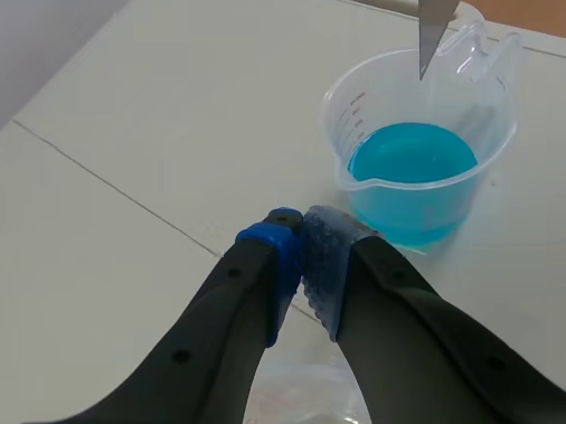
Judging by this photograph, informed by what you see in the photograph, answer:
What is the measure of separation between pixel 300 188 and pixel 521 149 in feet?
0.492

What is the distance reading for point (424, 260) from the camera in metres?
0.277

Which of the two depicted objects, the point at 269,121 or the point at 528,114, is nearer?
the point at 528,114

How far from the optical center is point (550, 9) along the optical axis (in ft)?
2.129

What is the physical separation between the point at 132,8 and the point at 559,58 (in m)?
0.412

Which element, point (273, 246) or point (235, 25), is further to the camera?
point (235, 25)

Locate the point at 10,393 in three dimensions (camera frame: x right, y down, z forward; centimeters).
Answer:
(-18.6, 12.4, 29.0)

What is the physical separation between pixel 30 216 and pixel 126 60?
0.591 ft

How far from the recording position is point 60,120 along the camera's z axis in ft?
1.347

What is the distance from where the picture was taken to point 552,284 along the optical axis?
255 millimetres

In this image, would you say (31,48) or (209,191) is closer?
(209,191)

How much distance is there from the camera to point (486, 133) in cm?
24.9

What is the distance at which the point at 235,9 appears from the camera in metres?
0.434

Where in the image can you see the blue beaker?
(414, 172)

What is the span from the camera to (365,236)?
102 millimetres

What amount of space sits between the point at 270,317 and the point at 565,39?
1.139 ft

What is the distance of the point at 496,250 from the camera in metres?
0.270

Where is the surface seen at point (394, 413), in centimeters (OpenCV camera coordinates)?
(2.1, 3.8, 8.3)
